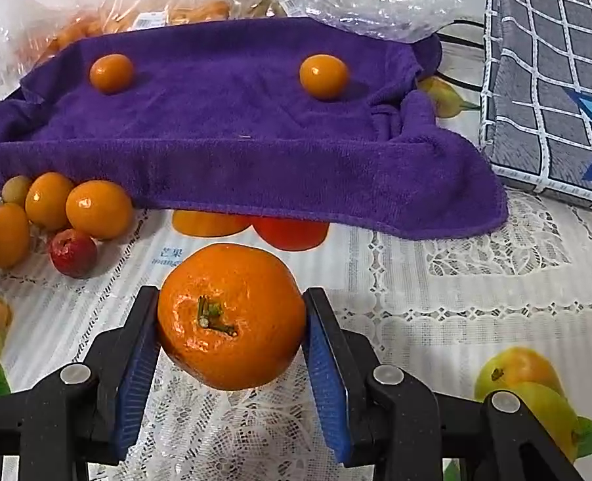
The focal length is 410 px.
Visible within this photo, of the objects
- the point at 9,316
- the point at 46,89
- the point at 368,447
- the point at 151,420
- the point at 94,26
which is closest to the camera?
the point at 368,447

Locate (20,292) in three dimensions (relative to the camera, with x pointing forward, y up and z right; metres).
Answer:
(0.172, -0.031, -0.140)

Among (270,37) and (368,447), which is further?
(270,37)

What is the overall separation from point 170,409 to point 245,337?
0.06 m

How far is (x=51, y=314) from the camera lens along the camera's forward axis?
16.5 centimetres

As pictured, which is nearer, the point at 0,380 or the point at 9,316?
the point at 0,380

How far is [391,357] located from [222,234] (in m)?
0.10

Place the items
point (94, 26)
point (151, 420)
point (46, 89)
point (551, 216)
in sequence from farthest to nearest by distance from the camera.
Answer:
1. point (94, 26)
2. point (46, 89)
3. point (551, 216)
4. point (151, 420)

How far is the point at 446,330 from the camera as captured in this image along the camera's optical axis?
154 millimetres

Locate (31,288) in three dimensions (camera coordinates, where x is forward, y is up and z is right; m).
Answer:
(0.175, -0.029, -0.134)

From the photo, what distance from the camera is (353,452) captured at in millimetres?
71

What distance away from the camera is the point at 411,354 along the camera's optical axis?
5.86 inches

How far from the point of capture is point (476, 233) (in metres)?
0.19

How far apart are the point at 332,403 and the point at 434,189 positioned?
4.84 inches

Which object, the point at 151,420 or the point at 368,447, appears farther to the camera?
the point at 151,420

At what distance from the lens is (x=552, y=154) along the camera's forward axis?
190mm

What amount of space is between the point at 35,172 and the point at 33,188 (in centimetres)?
3.1

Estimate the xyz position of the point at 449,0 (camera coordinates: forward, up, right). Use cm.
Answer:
(27.6, 19.1, 13.6)

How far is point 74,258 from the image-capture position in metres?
0.17

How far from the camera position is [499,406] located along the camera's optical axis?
2.89 inches

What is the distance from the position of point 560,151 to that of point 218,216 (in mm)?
198

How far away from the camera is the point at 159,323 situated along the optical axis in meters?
0.10

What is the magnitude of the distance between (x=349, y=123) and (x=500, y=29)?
0.605 ft
